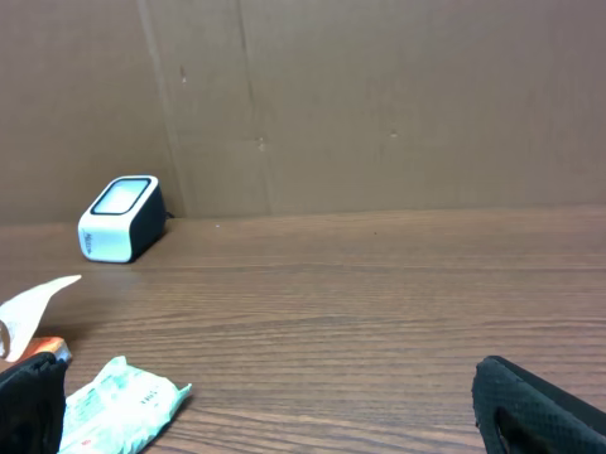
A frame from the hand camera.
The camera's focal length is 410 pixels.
Please report the distance between the lens and the spot at (106, 250). Roughly is fine.
22 inches
How far into the scene is the spot at (35, 238), counting from the camera? Roughly is fine.
27 inches
Estimate how far from the lens the spot at (143, 158) is. Roughly is fine.
26 inches
I need the actual distance from the spot at (106, 250) to the spot at (25, 116), not the on-screen one. Roughly is fine.
13 inches
Let me know the depth of the spot at (83, 249). Roughly is fine.
22 inches
What's the distance to the spot at (25, 116) from the camera position? Roughly is fine.
26 inches
